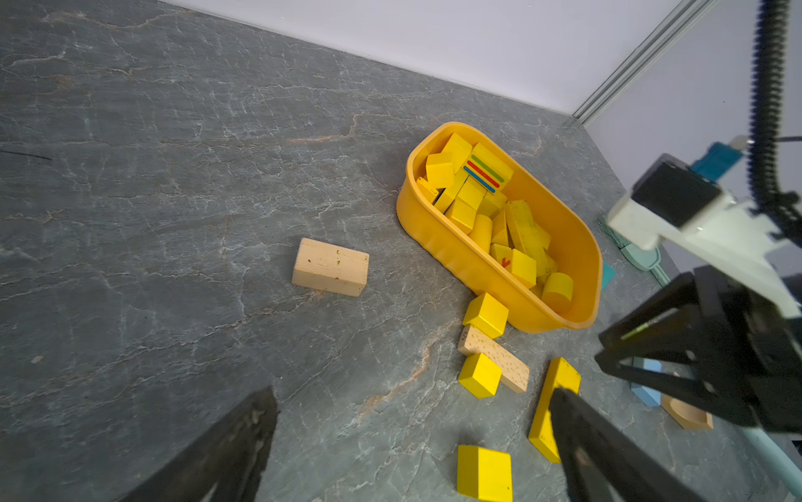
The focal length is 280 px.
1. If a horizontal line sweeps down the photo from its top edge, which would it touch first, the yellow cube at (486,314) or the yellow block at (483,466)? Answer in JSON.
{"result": "the yellow cube"}
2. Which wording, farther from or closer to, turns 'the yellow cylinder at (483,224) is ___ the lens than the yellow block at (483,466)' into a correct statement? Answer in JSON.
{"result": "farther from"}
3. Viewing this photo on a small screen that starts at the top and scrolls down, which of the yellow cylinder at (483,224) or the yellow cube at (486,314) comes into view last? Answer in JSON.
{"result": "the yellow cube"}
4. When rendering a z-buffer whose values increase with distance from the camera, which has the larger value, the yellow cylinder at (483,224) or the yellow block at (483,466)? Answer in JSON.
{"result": "the yellow cylinder"}
